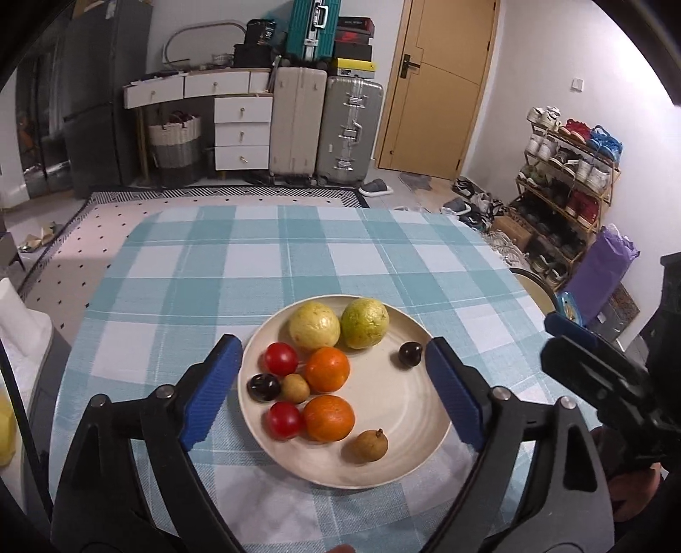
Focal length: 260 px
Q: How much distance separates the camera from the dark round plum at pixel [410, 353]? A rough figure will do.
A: The camera is 25 centimetres from the dark round plum at pixel [410, 353].
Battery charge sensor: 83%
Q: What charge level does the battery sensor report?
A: 83%
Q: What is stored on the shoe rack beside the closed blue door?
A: The rack holds shoes, but the door near it is light brown, not blue.
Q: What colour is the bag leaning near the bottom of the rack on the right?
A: Purple
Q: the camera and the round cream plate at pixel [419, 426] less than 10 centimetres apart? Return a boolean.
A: false
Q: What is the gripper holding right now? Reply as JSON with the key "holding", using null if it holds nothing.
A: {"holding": null}
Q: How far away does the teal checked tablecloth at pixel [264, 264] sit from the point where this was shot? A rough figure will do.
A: Maybe 36 centimetres.
